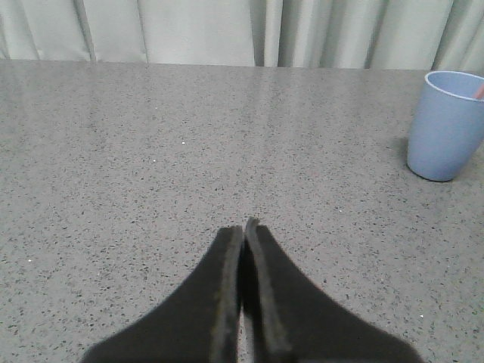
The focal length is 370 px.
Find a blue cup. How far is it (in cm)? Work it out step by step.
Pixel: (446, 136)
Endpoints: (436, 180), (460, 72)
Size in the image = sqrt((460 - 436)**2 + (180 - 72)**2) = 111 px
Actual size ~ 12.1 cm
Depth = focal length * actual size / size in the image = 370 * 12.1 / 111 = 40.3 cm
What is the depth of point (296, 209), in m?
0.367
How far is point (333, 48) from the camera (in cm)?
72.9
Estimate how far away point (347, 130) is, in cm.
50.9
